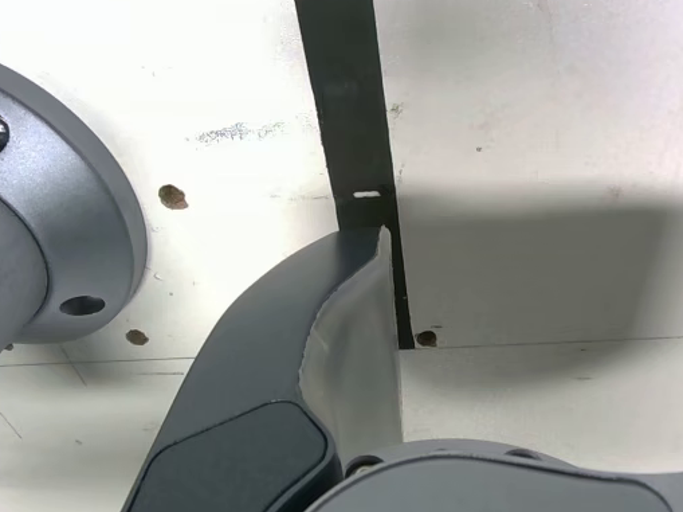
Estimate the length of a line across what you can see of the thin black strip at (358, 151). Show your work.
True size ≈ 2.0 cm
Endpoints: (325, 158), (389, 146)
Size in the image = sqrt((389 - 325)^2 + (158 - 146)^2) = 65 px
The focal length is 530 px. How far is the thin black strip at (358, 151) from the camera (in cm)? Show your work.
Depth = focal length * true size / size in the image = 530 * 2.0 / 65 = 16.3 cm
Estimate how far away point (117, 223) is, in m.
0.164
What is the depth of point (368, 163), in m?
0.159
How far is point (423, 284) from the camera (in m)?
0.186
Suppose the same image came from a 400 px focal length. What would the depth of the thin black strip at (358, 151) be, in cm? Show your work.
Depth = focal length * true size / size in the image = 400 * 2.0 / 65 = 12.3 cm
